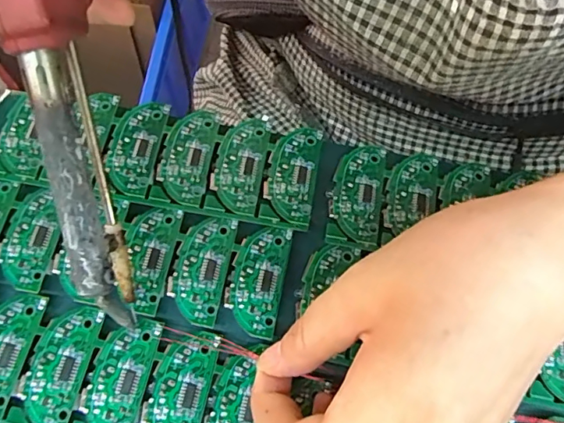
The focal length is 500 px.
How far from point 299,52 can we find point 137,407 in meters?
0.26

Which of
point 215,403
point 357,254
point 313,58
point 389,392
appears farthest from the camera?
point 313,58

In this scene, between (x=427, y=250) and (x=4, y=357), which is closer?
(x=427, y=250)

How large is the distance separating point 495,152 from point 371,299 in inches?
8.13

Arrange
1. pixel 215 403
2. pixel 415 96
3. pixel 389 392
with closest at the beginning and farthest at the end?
pixel 389 392
pixel 215 403
pixel 415 96

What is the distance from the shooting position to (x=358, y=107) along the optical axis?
0.33 metres

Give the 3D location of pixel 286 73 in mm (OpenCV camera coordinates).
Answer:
(4, -103, 372)

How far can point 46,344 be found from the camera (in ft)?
0.66

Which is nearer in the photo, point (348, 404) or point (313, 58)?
point (348, 404)

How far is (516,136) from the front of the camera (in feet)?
0.97

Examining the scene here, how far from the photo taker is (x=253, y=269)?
0.21 metres

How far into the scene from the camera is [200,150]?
0.751ft

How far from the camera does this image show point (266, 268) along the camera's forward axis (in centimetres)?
21.2

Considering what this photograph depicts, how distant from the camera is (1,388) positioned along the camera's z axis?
7.59 inches

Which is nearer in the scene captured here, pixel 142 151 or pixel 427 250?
pixel 427 250

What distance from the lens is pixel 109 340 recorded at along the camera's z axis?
0.662ft

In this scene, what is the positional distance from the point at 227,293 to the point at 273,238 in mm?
30

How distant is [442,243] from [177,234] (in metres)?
0.12

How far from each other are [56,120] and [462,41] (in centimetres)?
14.3

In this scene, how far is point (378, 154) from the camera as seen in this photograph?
23.1 cm

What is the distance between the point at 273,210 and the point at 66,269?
3.54 inches

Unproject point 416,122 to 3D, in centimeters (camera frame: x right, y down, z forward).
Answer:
(8.6, -5.7, 31.6)

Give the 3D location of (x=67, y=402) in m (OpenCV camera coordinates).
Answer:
(-0.082, 0.073, 0.192)
